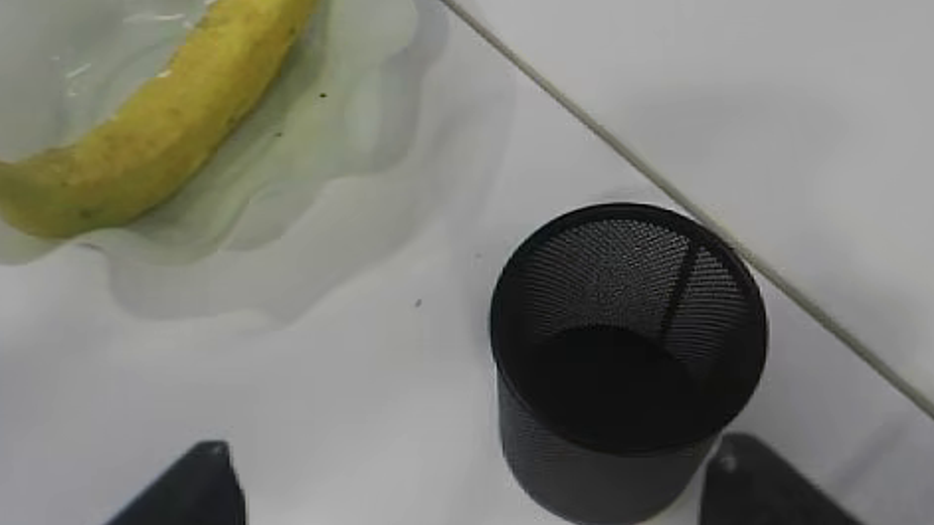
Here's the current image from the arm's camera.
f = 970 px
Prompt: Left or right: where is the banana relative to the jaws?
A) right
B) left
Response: B

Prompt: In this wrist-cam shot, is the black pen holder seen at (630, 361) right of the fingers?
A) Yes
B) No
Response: A

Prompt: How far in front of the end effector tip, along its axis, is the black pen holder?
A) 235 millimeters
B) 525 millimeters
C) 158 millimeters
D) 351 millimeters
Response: A

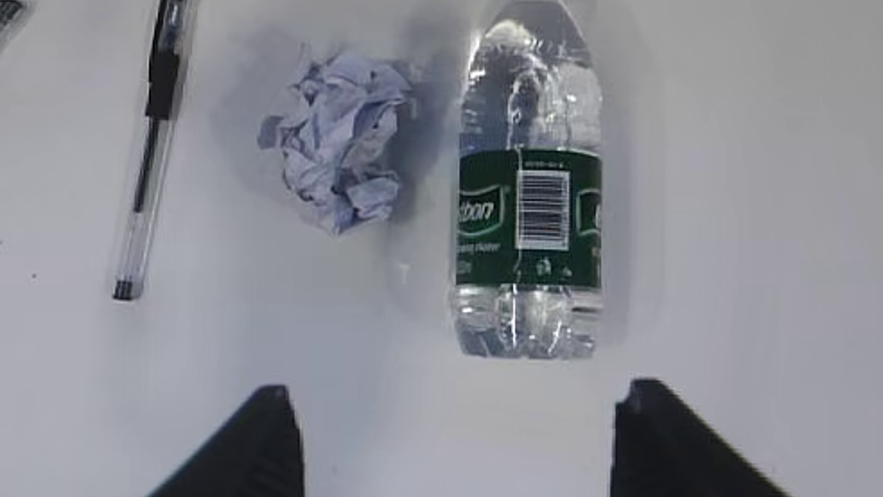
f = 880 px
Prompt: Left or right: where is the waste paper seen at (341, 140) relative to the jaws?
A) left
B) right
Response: A

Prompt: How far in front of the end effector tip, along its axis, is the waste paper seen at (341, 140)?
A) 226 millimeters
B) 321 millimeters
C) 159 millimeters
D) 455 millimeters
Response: A

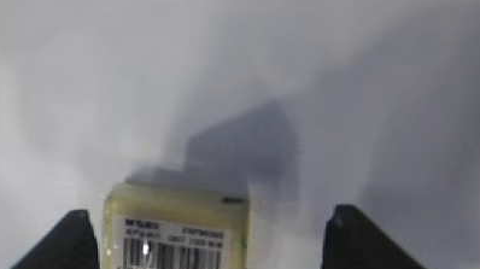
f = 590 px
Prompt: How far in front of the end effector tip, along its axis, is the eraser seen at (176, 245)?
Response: 7 millimeters

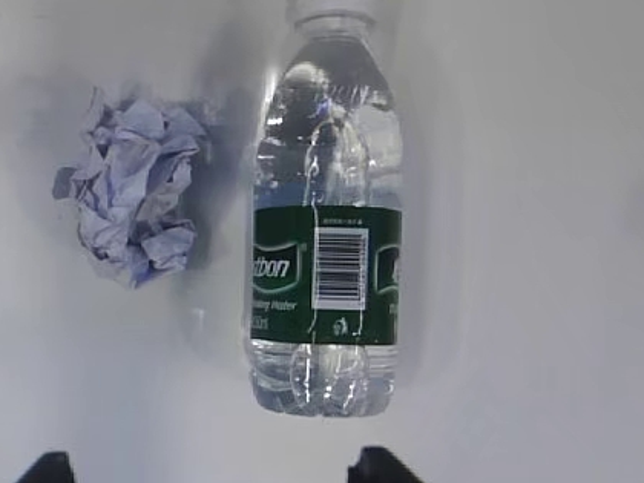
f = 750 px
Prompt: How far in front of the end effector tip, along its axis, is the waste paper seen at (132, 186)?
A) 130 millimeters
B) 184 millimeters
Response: B

